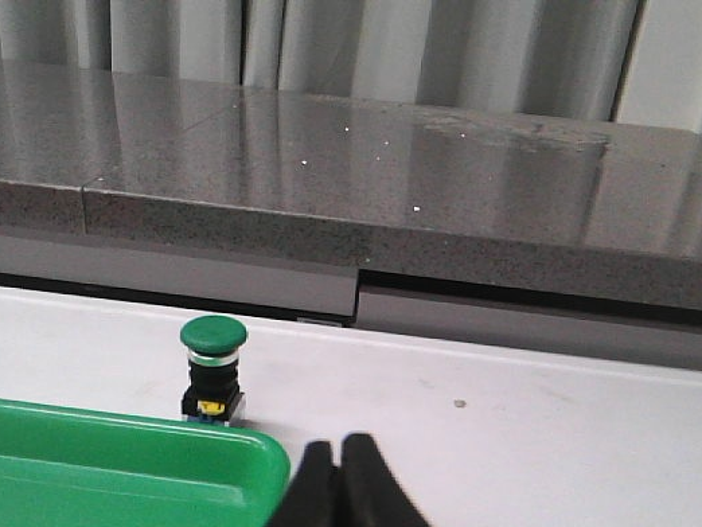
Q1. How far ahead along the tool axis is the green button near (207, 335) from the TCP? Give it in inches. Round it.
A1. 10 in

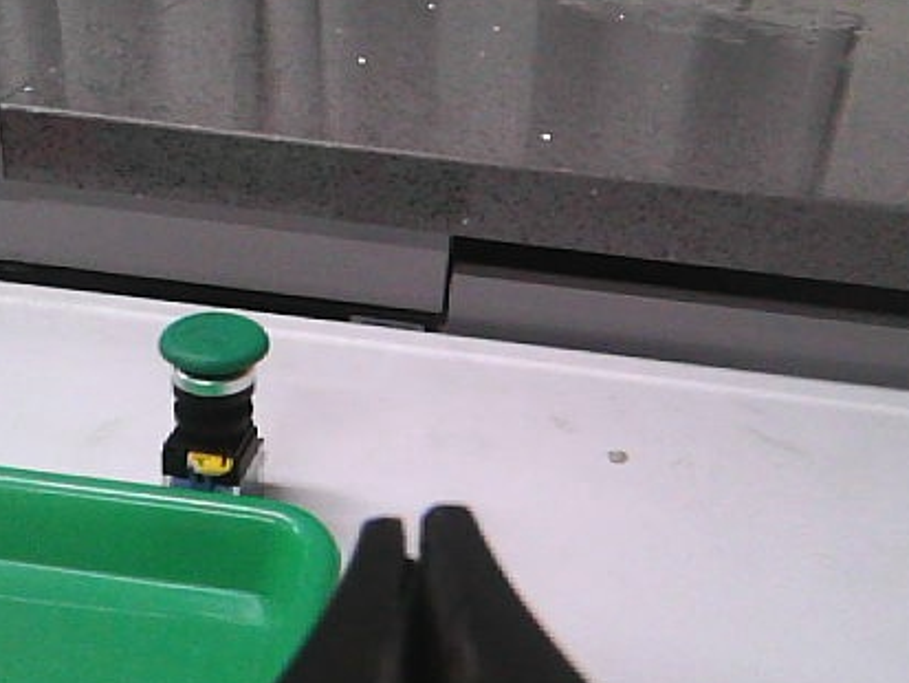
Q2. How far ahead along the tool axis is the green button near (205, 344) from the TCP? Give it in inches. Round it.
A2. 10 in

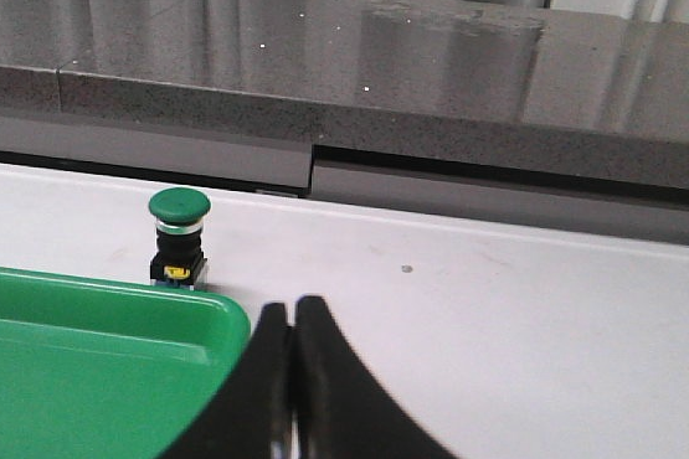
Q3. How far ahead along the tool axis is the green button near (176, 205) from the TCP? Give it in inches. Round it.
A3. 10 in

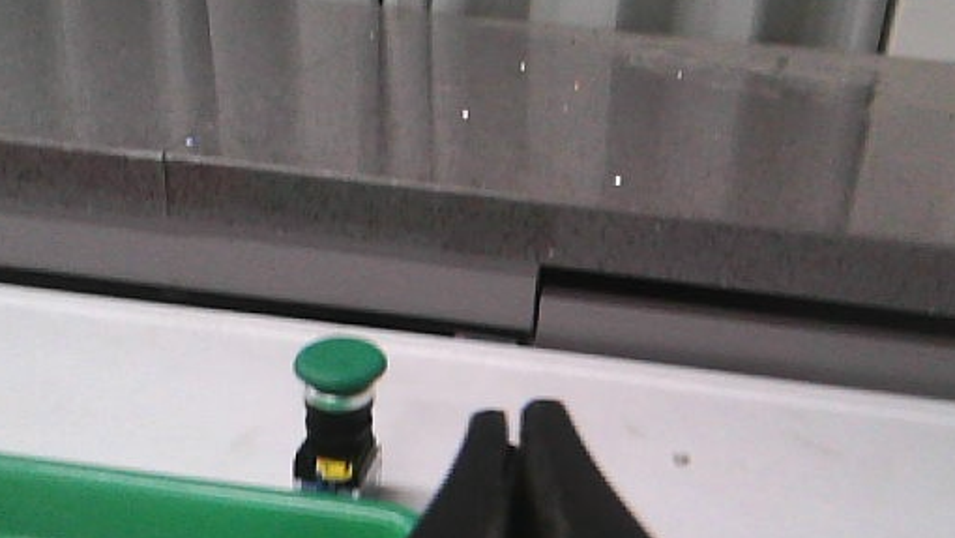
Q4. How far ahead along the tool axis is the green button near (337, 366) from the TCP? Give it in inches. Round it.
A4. 9 in

